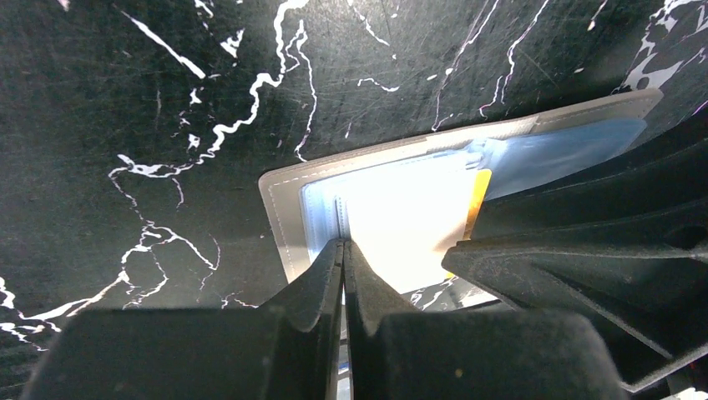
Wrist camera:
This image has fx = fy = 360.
- Please identify which of pixel (295, 220) and pixel (315, 88) is nearest the camera. Tell me briefly.
- Depth-wise, of pixel (295, 220) and pixel (315, 88), the nearer is pixel (315, 88).
- Do you think pixel (567, 184) or pixel (146, 103) is closer to the camera? Use a full sentence.
- Between pixel (567, 184) and pixel (146, 103), the one more in the foreground is pixel (146, 103).
- What is the distance between the camera and pixel (351, 222)? (Unit: cm) Roughly is fine. Tell me briefly.
- The distance from the camera to pixel (351, 222) is 14 cm.
- How far do you reckon pixel (295, 220) is from pixel (575, 189)? (Unit: cm) Roughly is fine. Use a full sentence.
- Measured in 3D, the distance from pixel (295, 220) to pixel (575, 189) is 11 cm.
- How far does pixel (575, 189) lie from the point of view of this shot? (Unit: cm) Roughly is fine. Tell me briefly.
- The camera depth at pixel (575, 189) is 14 cm.
- What depth would a depth sensor at the camera report for pixel (630, 365)? (Unit: cm) Roughly is fine. Use a full sentence.
- Seen from the camera, pixel (630, 365) lies at a depth of 13 cm.
